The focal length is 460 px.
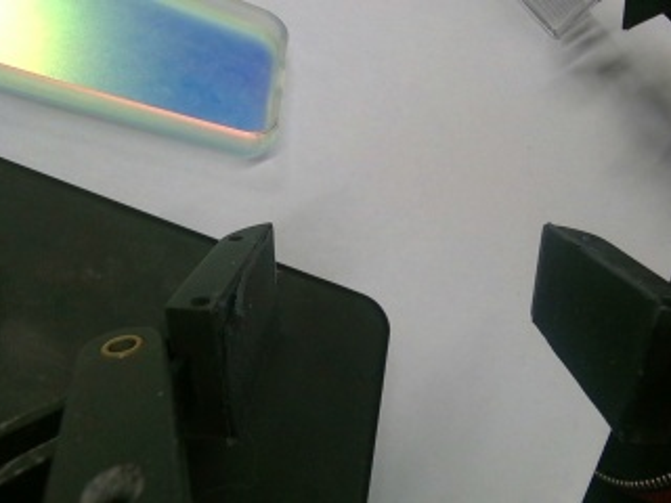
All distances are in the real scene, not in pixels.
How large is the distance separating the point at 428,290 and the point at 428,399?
4.3cm

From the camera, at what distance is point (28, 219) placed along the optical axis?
0.408ft

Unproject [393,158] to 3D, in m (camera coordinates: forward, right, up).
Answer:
(0.205, 0.026, 0.042)

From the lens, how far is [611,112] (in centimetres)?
31.5

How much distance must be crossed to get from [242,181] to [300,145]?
0.105ft

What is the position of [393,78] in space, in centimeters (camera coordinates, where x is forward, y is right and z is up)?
(22.9, 2.9, 8.8)

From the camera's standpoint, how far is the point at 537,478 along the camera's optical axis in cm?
16.5

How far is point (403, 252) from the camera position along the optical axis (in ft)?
0.606

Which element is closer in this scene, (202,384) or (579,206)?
(202,384)

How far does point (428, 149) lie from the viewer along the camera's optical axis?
0.217 m

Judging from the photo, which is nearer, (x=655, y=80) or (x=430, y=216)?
(x=430, y=216)

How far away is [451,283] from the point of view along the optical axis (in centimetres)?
18.8

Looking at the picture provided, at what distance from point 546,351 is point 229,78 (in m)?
0.177

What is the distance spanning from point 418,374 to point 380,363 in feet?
0.076

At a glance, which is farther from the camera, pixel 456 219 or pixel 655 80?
pixel 655 80

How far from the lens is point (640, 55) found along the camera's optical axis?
0.380 metres

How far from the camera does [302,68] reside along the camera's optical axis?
20.6cm

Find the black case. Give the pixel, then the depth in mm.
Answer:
[72,273], 123 mm
